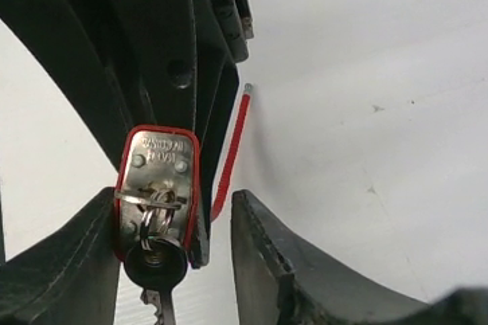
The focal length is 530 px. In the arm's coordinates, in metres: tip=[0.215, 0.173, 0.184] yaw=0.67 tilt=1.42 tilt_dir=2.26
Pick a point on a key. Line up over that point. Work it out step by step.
Key: at (161, 300)
Where the gripper would land: (177, 203)
Offset right in the picture ≈ -0.005 m
Offset up in the picture ≈ -0.025 m
Picture right, in the arm's axes = (cos(yaw), sin(yaw)) = (cos(0.67), sin(0.67)) = (0.784, 0.621)
Picture up, in the arm's axes = (-sin(yaw), cos(yaw)) = (-0.621, 0.784)
Move = offset right × picture right + offset up × picture up = -0.005 × (0.784, 0.621) + (-0.025) × (-0.621, 0.784) = (0.012, -0.023) m
New position = tip + move = (0.215, 0.173) + (0.012, -0.023) = (0.227, 0.150) m
Distance to move = √(0.012² + (-0.023)²) = 0.026 m
Already lined up (within 0.02 m)? 0.026 ≥ 0.02, so no
